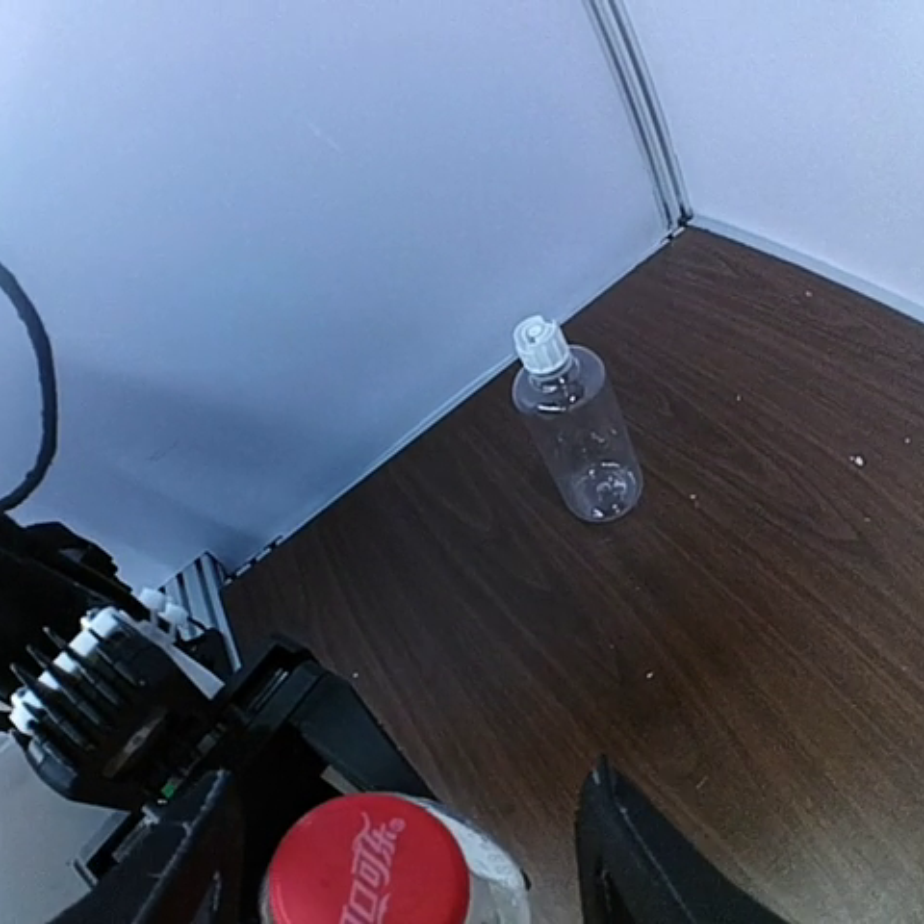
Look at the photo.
Do the jaws appear to the left of the white cap at (539,341)? (Y/N) Answer: Y.
In the photo, do the fingertips sit to the right or to the left of the taller plain bottle at (566,403)? Answer: Left.
